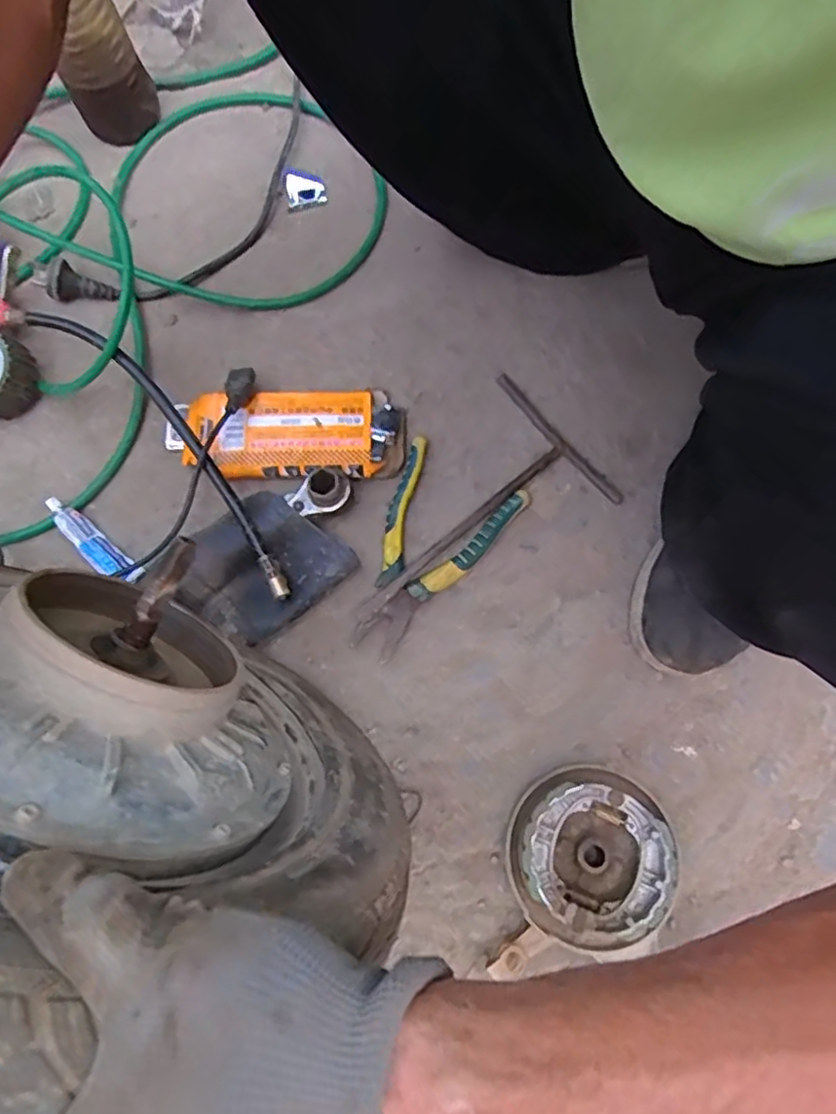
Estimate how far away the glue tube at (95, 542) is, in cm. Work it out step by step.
Opposite edges: (45, 501), (126, 576)
Physical size parallel to the image plane ≈ 9.1 cm
Size in pixels = √((126 - 45)² + (576 - 501)²) = 110 px
Focal length ≈ 650 px
Depth = focal length × physical size / size in pixels = 650 × 9.1 / 110 = 53.8 cm
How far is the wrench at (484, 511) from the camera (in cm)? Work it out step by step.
Opposite edges: (355, 636), (623, 495)
Physical size parallel to the image plane ≈ 25.6 cm
Size in pixels = √((623 - 355)² + (636 - 495)²) = 303 px
Depth = focal length × physical size / size in pixels = 650 × 25.6 / 303 = 54.9 cm
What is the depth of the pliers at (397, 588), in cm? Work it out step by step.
Opposite edges: (544, 454), (380, 654)
Physical size parallel to the image plane ≈ 21.7 cm
Size in pixels = √((544 - 380)² + (654 - 454)²) = 259 px
Depth = focal length × physical size / size in pixels = 650 × 21.7 / 259 = 54.5 cm
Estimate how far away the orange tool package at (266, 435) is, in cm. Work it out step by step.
Opposite edges: (165, 436), (396, 434)
Physical size parallel to the image plane ≈ 20.2 cm
Size in pixels = √((396 - 165)² + (436 - 434)²) = 231 px
Depth = focal length × physical size / size in pixels = 650 × 20.2 / 231 = 56.8 cm
